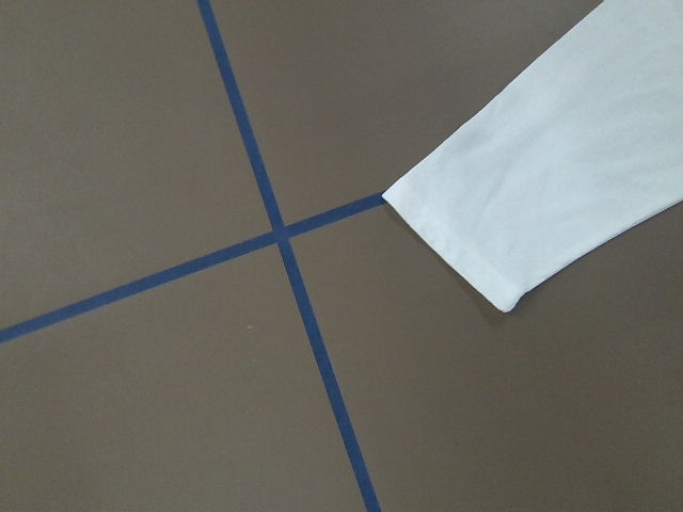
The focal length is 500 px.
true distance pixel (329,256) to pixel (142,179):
163 millimeters
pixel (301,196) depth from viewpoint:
392 millimeters
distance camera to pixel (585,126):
388 millimeters
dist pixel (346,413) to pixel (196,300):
144 millimeters
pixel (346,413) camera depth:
373 millimeters
